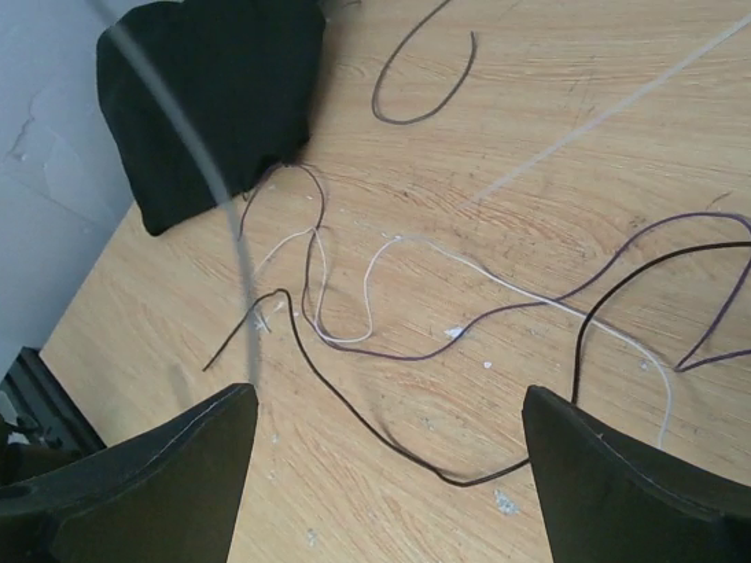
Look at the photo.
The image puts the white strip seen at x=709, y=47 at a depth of 33.9 cm.
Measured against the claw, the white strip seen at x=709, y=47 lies right.
